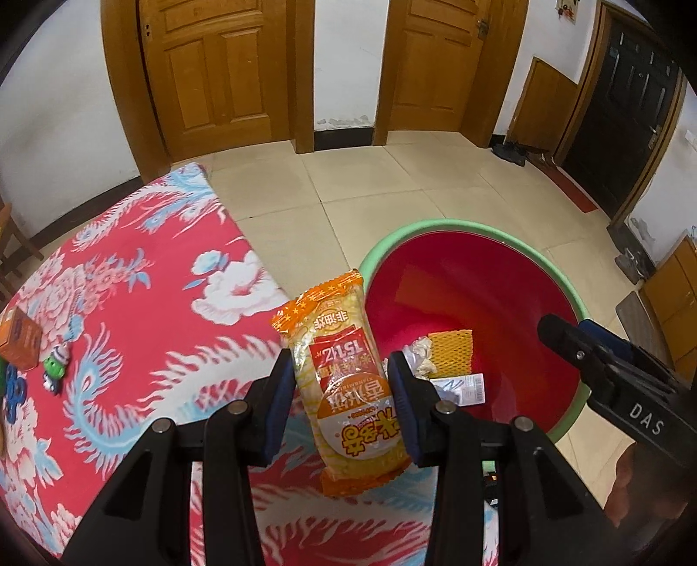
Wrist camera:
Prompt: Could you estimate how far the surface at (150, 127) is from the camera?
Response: Approximately 96.8cm.

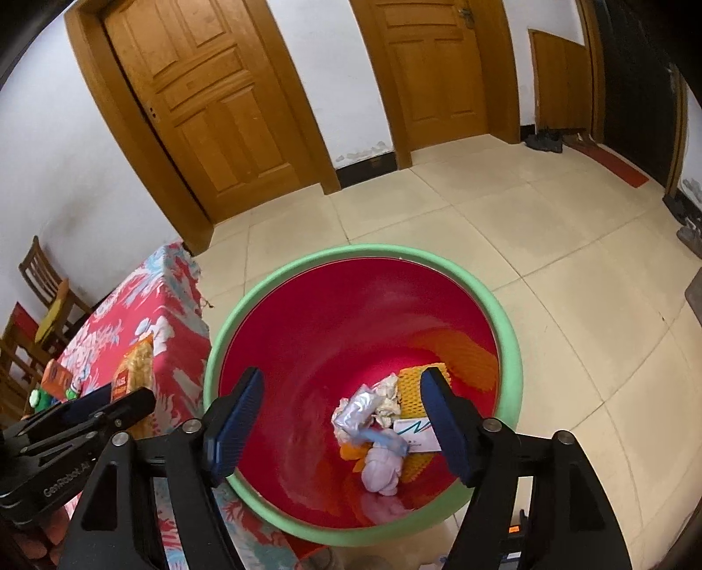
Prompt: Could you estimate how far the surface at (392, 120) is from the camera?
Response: Approximately 119.1cm.

